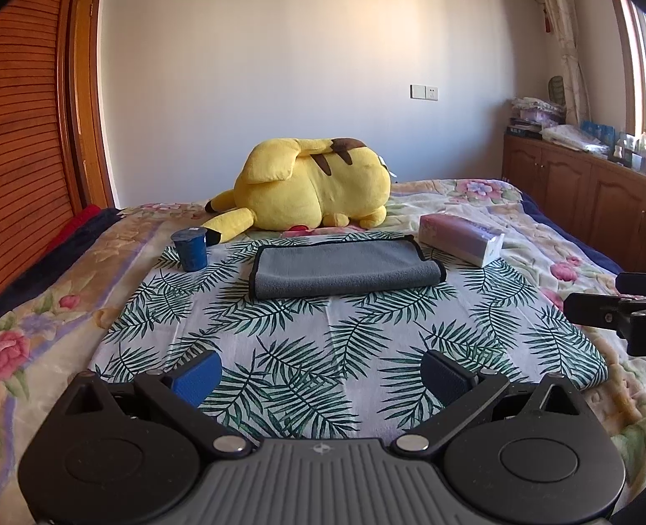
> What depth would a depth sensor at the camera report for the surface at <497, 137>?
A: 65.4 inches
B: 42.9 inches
A
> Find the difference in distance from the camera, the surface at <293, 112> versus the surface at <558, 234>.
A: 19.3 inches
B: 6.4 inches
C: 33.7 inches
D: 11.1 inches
C
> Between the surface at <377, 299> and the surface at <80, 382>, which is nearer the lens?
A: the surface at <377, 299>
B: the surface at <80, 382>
B
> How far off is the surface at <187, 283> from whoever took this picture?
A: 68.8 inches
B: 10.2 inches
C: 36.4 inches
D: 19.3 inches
D
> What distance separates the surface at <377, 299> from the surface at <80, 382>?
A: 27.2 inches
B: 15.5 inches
B
